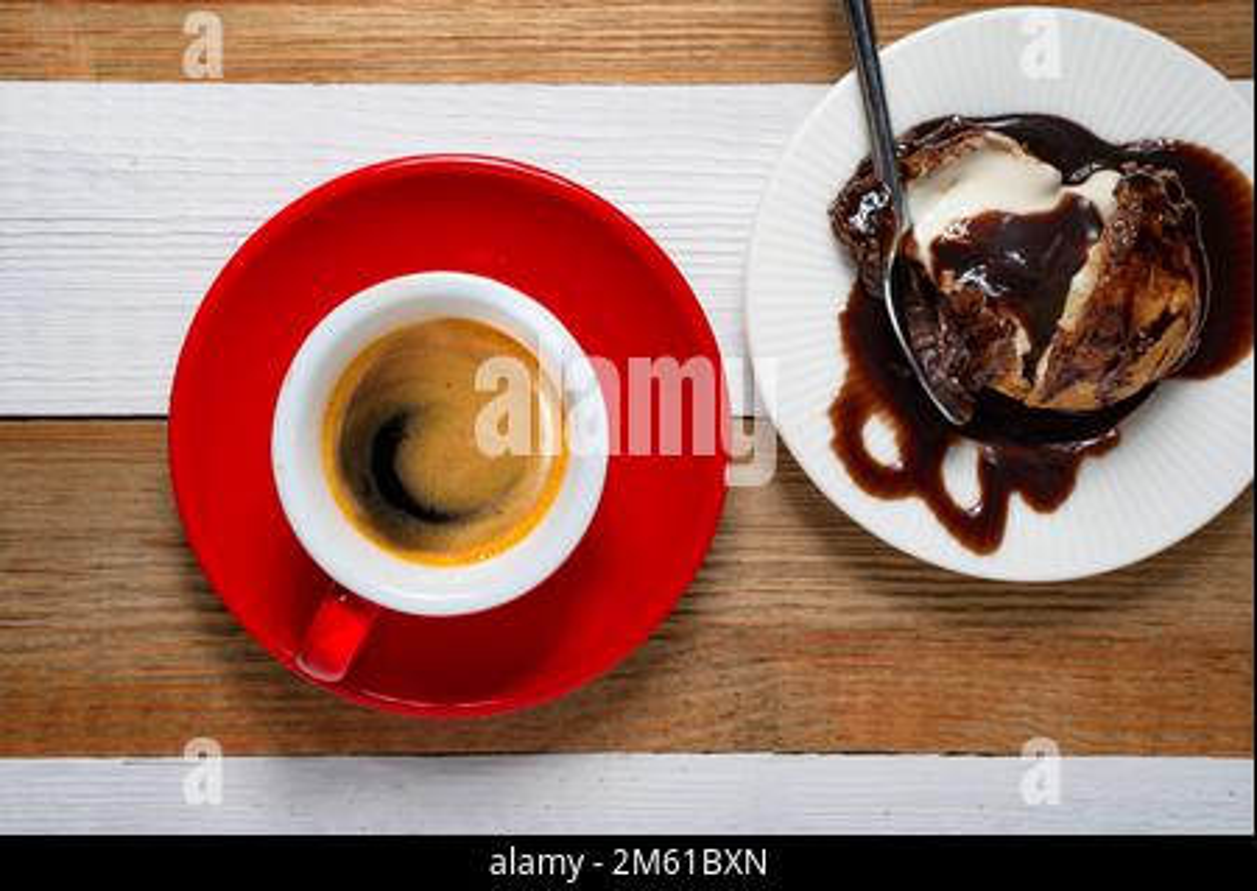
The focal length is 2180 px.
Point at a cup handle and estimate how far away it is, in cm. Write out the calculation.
Position in the image: (336, 635)
Endpoints: (314, 677), (356, 596)
Size in the image = sqrt((356 - 314)**2 + (677 - 596)**2) = 91 px
True size ~ 2.1 cm
Distance = focal length * true size / size in the image = 2180 * 2.1 / 91 = 50.3 cm
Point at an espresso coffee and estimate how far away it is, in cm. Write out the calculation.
Position in the image: (445, 442)
Endpoints: (425, 562), (465, 319)
Size in the image = sqrt((465 - 425)**2 + (562 - 319)**2) = 246 px
True size ~ 6.0 cm
Distance = focal length * true size / size in the image = 2180 * 6.0 / 246 = 53.2 cm
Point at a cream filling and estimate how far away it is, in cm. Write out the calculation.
Position in the image: (1004, 194)
Endpoints: (909, 182), (1110, 219)
Size in the image = sqrt((1110 - 909)**2 + (219 - 182)**2) = 204 px
True size ~ 5.1 cm
Distance = focal length * true size / size in the image = 2180 * 5.1 / 204 = 54.5 cm
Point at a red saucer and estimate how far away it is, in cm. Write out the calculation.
Position in the image: (506, 252)
Endpoints: (339, 180), (557, 694)
Size in the image = sqrt((557 - 339)**2 + (694 - 180)**2) = 558 px
True size ~ 13.8 cm
Distance = focal length * true size / size in the image = 2180 * 13.8 / 558 = 53.9 cm
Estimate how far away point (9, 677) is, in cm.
56.2
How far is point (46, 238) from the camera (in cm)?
56.3
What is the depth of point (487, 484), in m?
0.533
